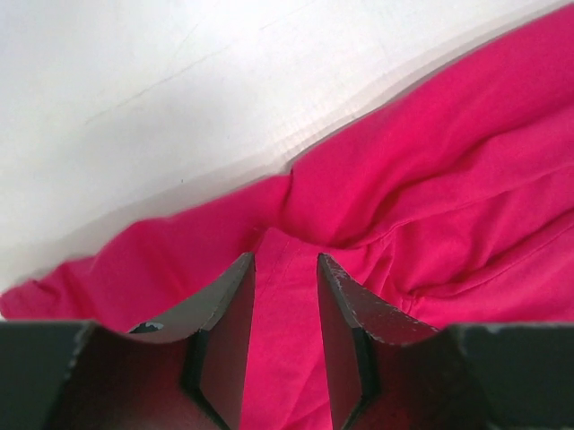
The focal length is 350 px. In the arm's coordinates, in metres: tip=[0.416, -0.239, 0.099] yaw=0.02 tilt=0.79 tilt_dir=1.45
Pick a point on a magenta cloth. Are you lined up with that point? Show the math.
Magenta cloth: at (448, 179)
Where the gripper would land if it went straight down: (273, 241)
Offset right in the image ≈ 0.113 m
Offset up in the image ≈ 0.036 m
Image right, in the arm's axes = (cos(yaw), sin(yaw)) = (cos(0.02), sin(0.02)) = (1.000, 0.020)
Image up, in the arm's axes = (-sin(yaw), cos(yaw)) = (-0.020, 1.000)
Move = offset right * image right + offset up * image up = 0.113 * (1.000, 0.020) + 0.036 * (-0.020, 1.000) = (0.112, 0.038) m
Goal = tip + move = (0.416, -0.239) + (0.112, 0.038) = (0.528, -0.201) m
Length of the move = sqrt(0.112^2 + 0.038^2) = 0.118 m
Lined up (within 0.02 m)? 0.118 >= 0.02, so no
